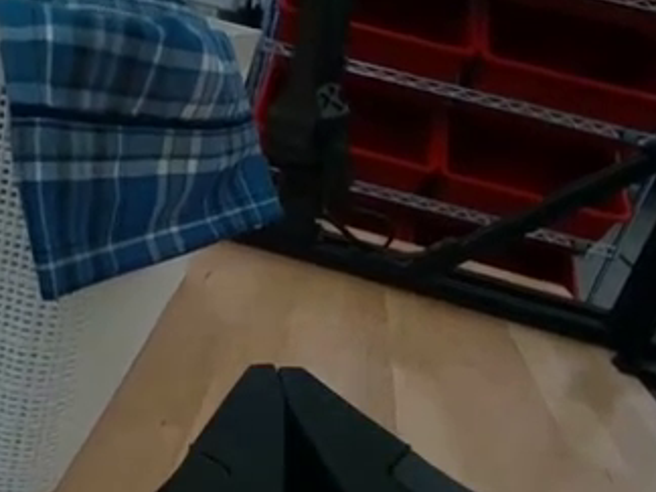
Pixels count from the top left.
Need the camera-distance difference: the surface at (499,45) minus the surface at (391,268).

3.6ft

Need the camera-distance difference: the surface at (379,205) minus the surface at (158,173).

5.7ft

Need the camera-distance difference: the surface at (543,175) minus the surface at (553,77).

0.9ft

Report the depth value at the surface at (436,414).

1.6ft

What distance is there between the surface at (436,414) and the surface at (158,173)?

1.0ft

How far do you reckon the surface at (543,175) is from the surface at (391,268)?

4.8ft

